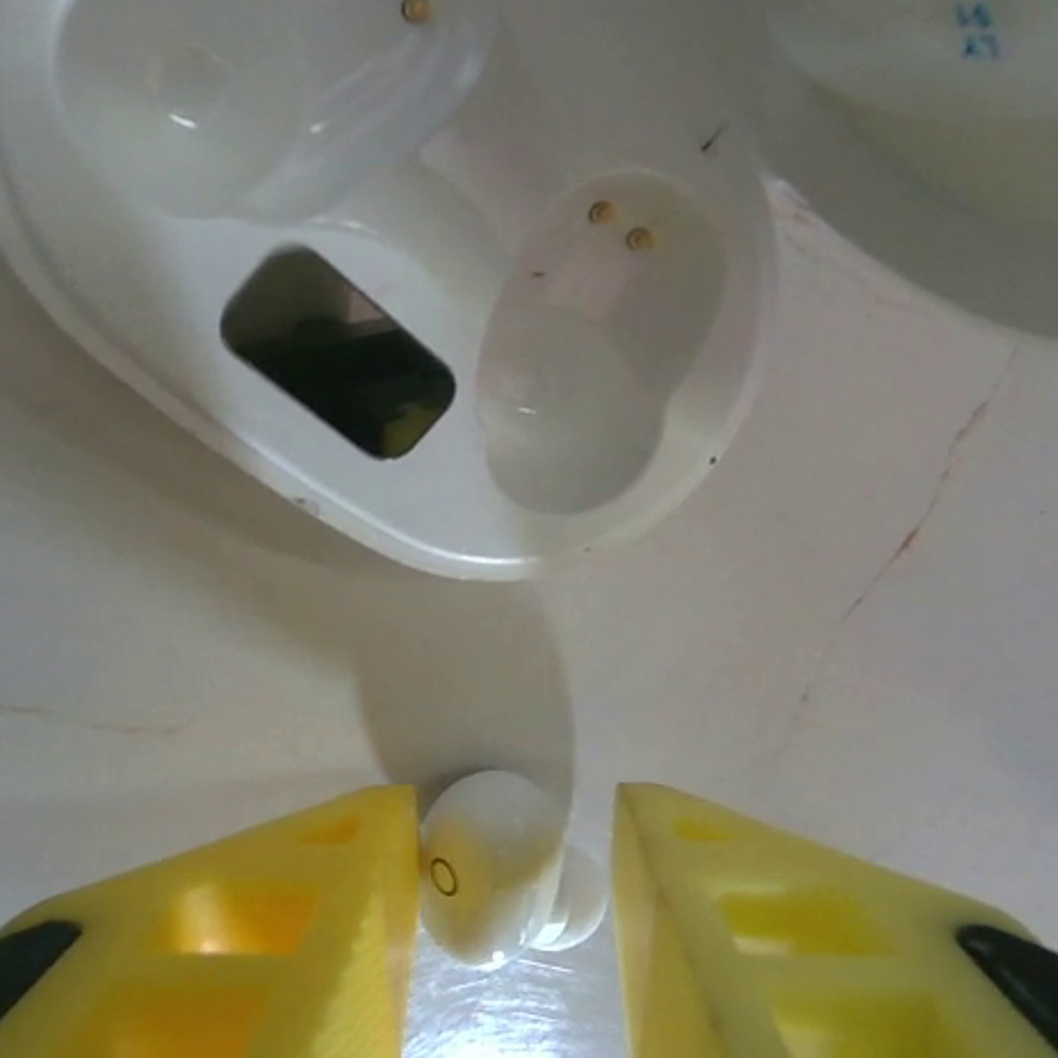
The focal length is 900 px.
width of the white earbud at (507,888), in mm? 17
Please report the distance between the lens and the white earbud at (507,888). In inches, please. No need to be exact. 4
